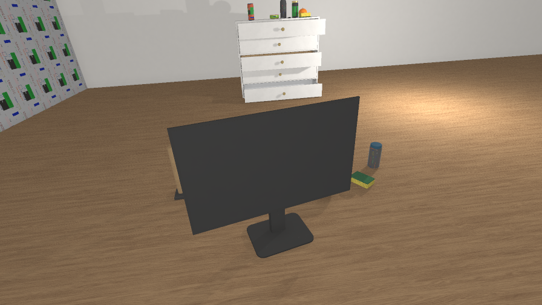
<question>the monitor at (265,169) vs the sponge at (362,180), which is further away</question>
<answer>sponge</answer>
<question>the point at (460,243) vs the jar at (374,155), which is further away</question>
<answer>jar at (374,155)</answer>
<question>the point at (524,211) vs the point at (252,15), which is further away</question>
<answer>point at (252,15)</answer>
